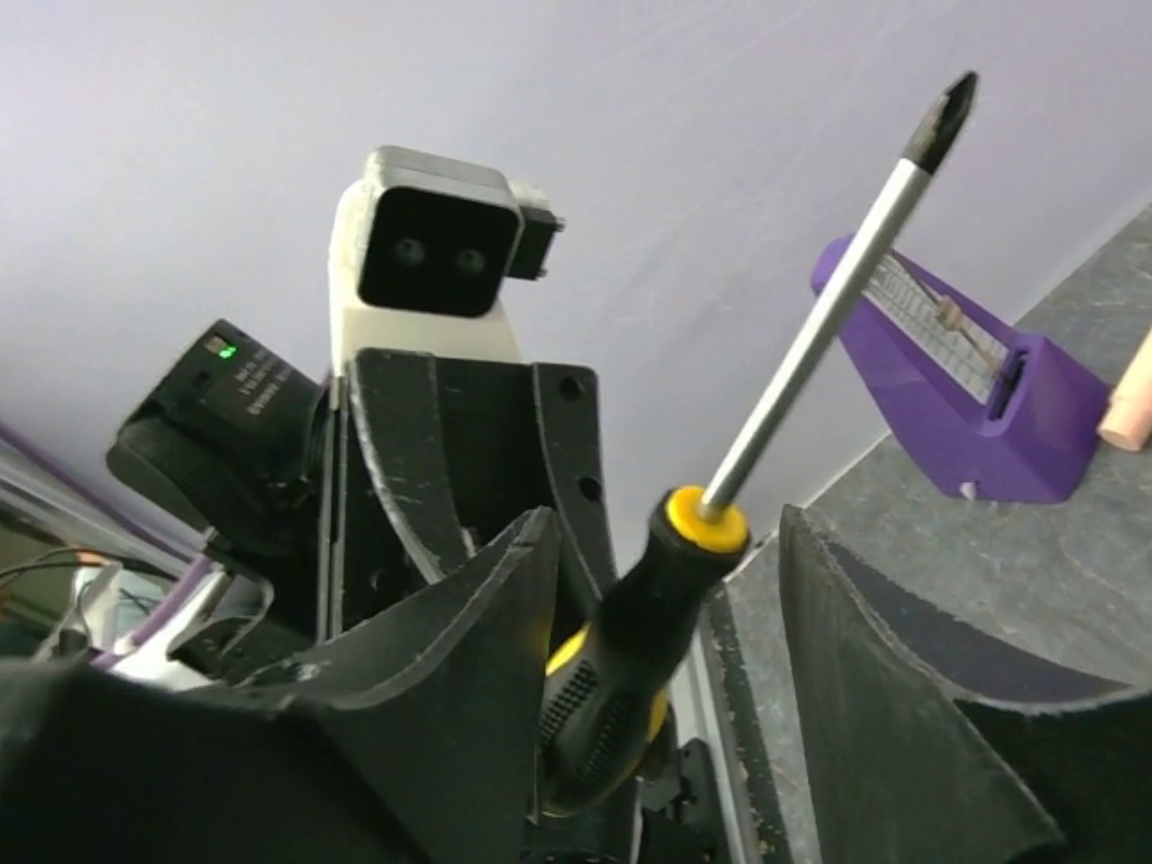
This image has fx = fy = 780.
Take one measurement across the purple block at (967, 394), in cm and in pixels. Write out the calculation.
True size ≈ 11.2 cm
Edge pixels: (923, 473), (1005, 327)
Size in pixels = √((1005 - 923)² + (473 - 327)²) = 167 px
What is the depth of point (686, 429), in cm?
70.3
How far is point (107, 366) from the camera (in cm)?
61.5
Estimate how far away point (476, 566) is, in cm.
11.1
